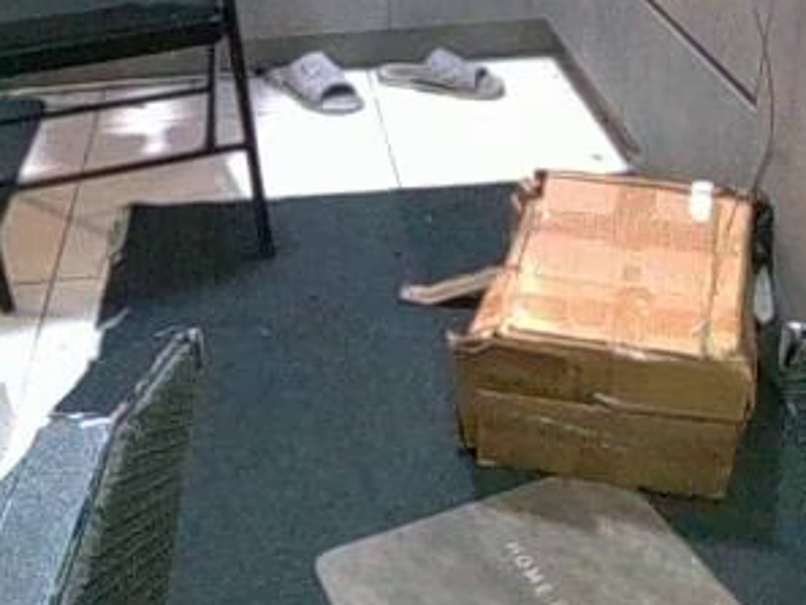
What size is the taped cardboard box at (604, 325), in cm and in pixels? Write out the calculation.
Actual span ≈ 26.4 cm
Endpoints: (481, 308), (752, 347)
Span in pixels = √((752 - 481)² + (347 - 308)²) = 274 px
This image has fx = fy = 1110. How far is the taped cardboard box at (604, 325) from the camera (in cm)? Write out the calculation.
Distance from the camera = focal length × actual span / span in pixels = 1110 × 26.4 / 274 = 106.9 cm
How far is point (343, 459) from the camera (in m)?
1.190
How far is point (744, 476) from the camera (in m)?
1.144
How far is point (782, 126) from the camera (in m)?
1.182
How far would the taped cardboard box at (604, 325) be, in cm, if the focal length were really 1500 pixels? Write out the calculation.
Distance from the camera = focal length × actual span / span in pixels = 1500 × 26.4 / 274 = 144.5 cm
